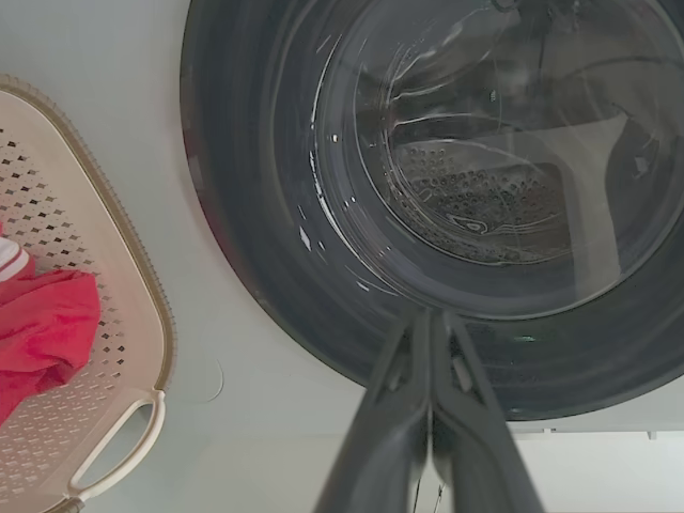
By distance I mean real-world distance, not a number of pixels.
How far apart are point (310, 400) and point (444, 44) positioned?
14.17 inches

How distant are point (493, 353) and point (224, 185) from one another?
0.257 metres

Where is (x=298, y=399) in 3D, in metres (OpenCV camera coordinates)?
(-0.042, 0.147, 0.544)

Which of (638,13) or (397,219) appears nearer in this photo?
(638,13)

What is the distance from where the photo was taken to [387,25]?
0.392m

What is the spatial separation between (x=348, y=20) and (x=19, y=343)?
1.064 feet

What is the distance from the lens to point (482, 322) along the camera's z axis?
0.436 metres

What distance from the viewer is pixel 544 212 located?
0.414 meters

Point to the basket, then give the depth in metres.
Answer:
[105, 217], 0.451 metres

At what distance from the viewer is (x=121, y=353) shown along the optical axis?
0.486 metres

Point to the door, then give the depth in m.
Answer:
[517, 130], 0.403 m

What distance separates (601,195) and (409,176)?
0.160 meters

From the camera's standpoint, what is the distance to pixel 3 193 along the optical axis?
43.7 cm

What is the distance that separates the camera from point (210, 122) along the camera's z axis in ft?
1.280

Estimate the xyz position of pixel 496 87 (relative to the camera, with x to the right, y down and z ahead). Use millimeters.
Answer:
(121, -132, 397)

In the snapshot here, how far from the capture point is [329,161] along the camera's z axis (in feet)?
1.452

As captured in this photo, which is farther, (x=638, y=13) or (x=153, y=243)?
(x=153, y=243)

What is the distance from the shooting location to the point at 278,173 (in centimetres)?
40.7
